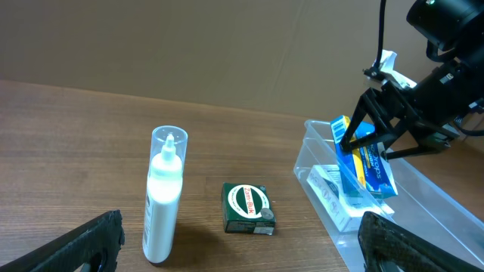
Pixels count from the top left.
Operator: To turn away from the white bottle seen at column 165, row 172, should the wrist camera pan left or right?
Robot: right
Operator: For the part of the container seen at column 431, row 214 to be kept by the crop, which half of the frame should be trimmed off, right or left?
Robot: left
